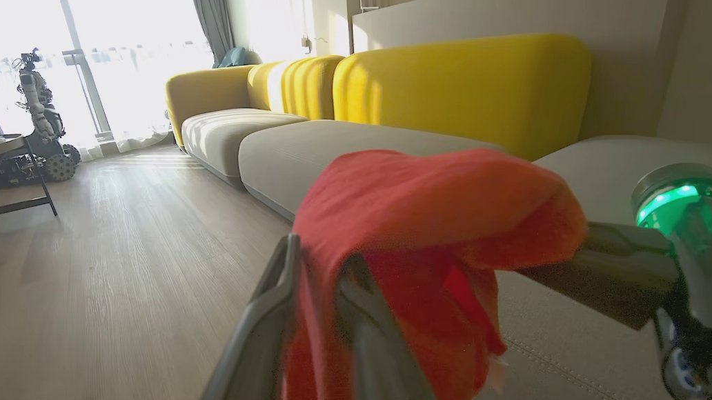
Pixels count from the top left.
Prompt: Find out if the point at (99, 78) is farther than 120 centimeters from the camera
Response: Yep

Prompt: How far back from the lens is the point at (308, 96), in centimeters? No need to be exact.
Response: Roughly 209 centimeters

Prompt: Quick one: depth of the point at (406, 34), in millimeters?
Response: Roughly 1801 millimeters

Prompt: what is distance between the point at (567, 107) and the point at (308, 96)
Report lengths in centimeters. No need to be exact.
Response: Roughly 140 centimeters

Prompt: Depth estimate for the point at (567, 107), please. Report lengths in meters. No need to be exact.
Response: Roughly 1.15 meters

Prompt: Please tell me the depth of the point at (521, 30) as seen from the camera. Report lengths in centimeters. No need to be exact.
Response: Roughly 135 centimeters

